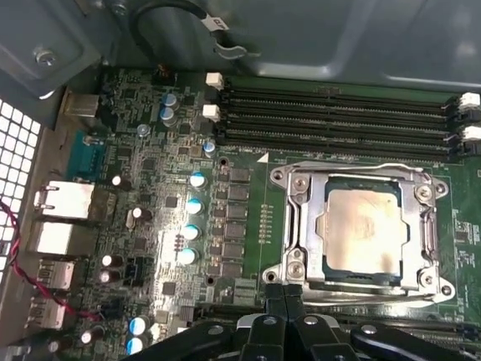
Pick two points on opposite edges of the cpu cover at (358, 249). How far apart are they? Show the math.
Actual size ≈ 7.4 cm
Edge pixels: (358, 167), (358, 303)
Size in pixels = 303 − 167 = 136 px
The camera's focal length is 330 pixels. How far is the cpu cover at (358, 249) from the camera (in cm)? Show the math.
Distance = focal length × actual size / size in pixels = 330 × 7.4 / 136 = 18.0 cm
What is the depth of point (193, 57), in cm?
19.5
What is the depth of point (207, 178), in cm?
19.0
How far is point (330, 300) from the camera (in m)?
0.173
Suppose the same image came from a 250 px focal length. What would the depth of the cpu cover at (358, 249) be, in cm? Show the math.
Distance = focal length × actual size / size in pixels = 250 × 7.4 / 136 = 13.6 cm
